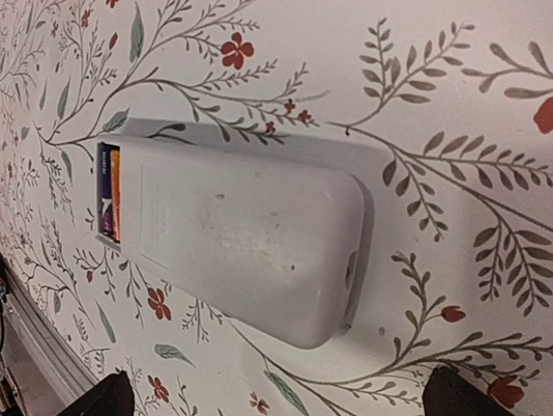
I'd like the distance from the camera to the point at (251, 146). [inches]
4.7 inches.

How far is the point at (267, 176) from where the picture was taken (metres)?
0.096 metres.

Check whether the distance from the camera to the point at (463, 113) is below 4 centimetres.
No.

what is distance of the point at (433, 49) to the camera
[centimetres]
8.2 centimetres.

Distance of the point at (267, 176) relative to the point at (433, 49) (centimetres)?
5.8 centimetres.

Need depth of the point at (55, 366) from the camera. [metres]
0.309 metres.

